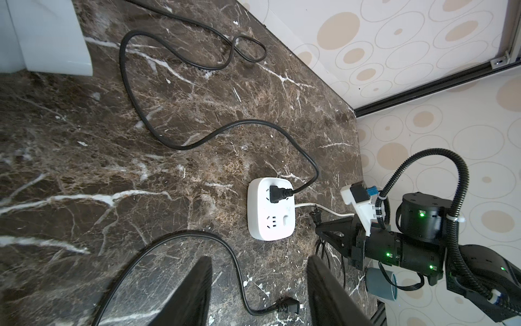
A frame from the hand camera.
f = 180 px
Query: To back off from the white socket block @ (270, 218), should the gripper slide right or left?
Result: Left.
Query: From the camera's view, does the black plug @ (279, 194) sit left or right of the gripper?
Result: Right.
